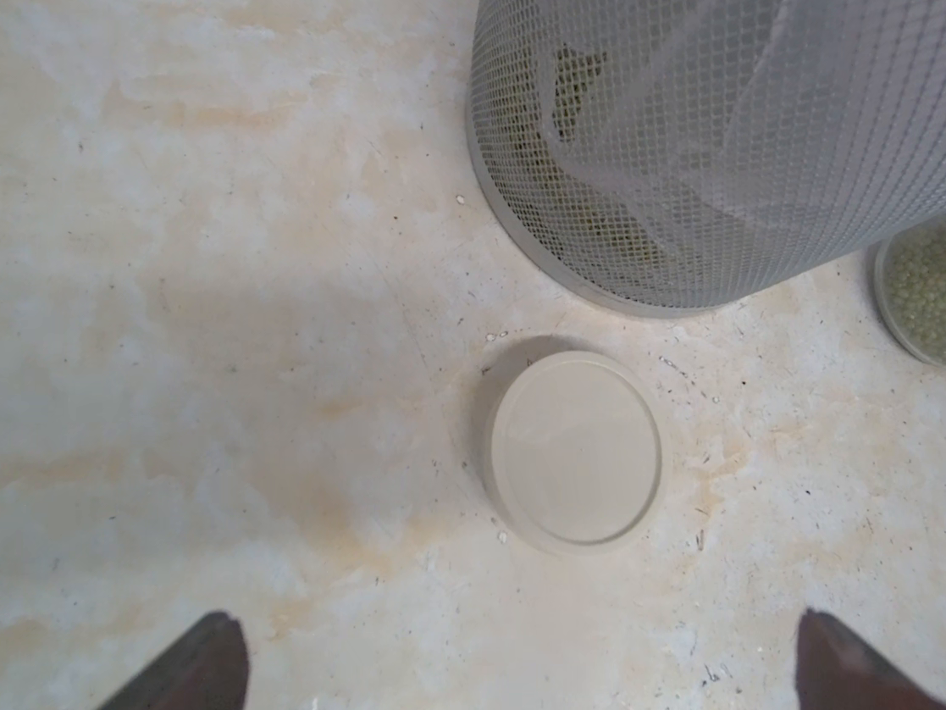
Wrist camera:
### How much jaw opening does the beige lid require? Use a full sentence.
The true width of the beige lid is 78 millimeters.

